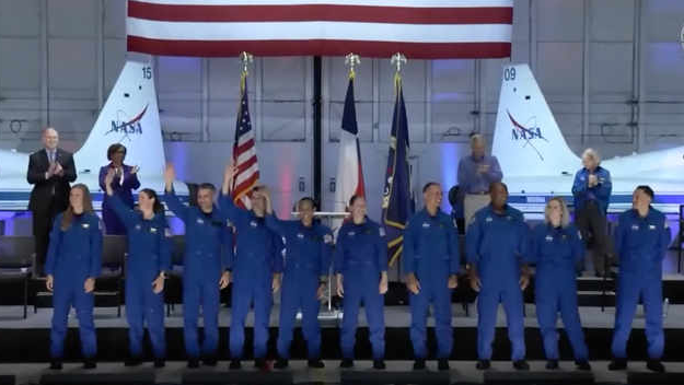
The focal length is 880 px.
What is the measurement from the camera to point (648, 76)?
539 inches

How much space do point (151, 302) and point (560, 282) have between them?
3333mm

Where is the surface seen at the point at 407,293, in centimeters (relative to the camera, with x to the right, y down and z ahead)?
(68, 105, 918)

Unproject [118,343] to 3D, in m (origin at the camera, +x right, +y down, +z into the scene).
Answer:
(-1.94, 1.32, 7.67)

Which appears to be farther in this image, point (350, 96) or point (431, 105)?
point (431, 105)

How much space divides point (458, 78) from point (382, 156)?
1.69 m

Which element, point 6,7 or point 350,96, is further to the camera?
point 6,7

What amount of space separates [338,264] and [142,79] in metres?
5.57

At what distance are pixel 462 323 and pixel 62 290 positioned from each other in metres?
3.44

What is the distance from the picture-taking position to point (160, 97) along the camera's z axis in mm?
13394

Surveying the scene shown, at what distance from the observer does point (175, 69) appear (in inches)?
529

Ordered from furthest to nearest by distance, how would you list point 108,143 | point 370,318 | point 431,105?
point 431,105, point 108,143, point 370,318

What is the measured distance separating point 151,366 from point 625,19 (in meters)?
9.61

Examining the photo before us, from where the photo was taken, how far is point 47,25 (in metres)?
13.3

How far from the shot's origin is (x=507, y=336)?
778 centimetres

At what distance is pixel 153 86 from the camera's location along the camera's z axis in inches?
472

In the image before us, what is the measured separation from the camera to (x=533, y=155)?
11.8 meters

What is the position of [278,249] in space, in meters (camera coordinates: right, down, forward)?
(-0.53, 0.48, 7.42)

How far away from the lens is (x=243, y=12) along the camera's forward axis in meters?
9.94

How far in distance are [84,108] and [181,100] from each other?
144cm

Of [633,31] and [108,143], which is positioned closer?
[108,143]

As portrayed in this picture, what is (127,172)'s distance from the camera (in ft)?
29.9

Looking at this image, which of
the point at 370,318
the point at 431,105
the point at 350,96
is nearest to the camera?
the point at 370,318
